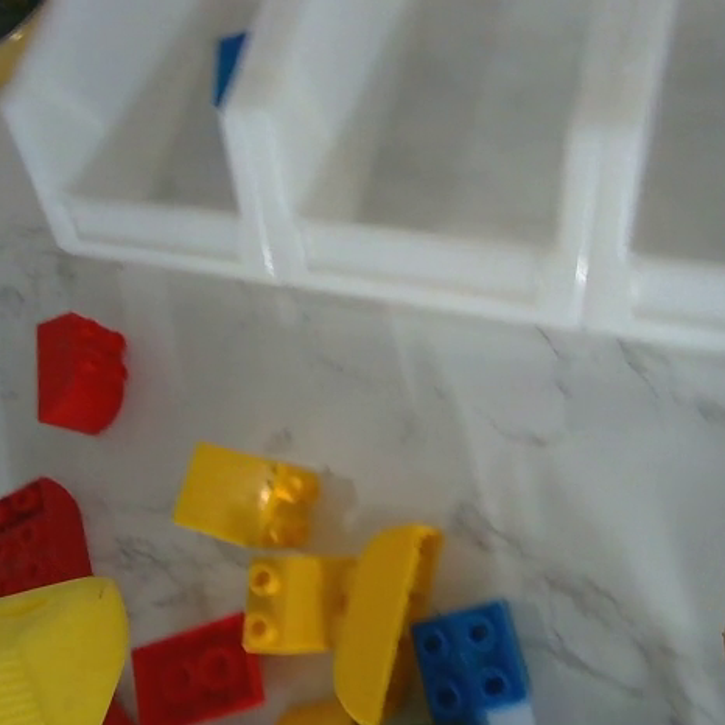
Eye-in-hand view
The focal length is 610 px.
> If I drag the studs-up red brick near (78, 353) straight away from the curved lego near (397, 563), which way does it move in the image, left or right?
left
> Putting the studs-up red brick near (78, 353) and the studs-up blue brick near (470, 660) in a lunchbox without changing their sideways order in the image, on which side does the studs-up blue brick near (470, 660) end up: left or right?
right
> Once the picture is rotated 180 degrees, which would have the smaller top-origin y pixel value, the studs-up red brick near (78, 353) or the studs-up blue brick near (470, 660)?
the studs-up blue brick
